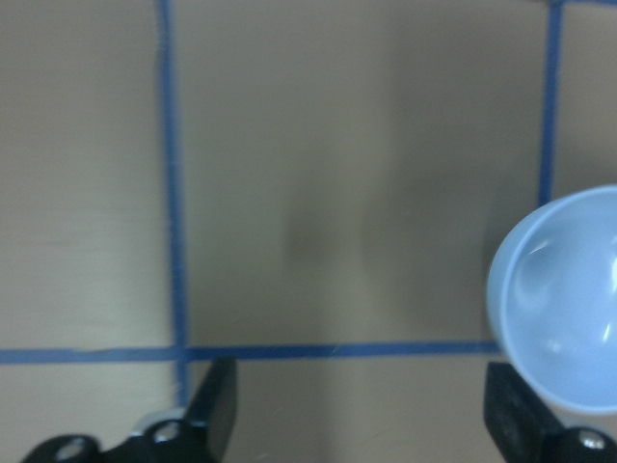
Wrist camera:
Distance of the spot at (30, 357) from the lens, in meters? It's 0.260 m away.
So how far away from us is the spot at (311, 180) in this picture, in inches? It's about 10.6 in away.
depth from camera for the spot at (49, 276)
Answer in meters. Roughly 0.257 m.
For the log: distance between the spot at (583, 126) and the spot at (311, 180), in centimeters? About 18.0 cm apart.
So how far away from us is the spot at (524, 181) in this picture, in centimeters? 28.6 cm, roughly.
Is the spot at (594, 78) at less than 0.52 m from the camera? Yep.
